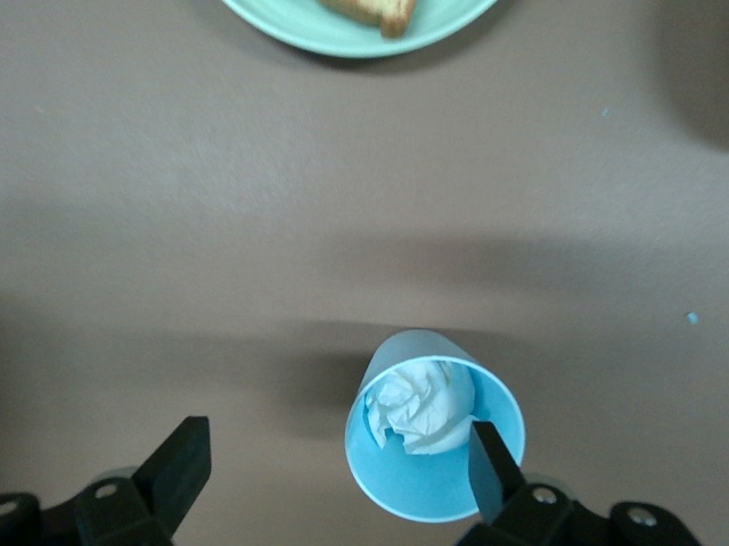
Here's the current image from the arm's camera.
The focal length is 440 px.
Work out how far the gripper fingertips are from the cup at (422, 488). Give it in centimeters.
6 cm away.
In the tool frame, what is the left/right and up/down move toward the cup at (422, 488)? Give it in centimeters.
It's 4 cm right and 4 cm down in the gripper's frame.
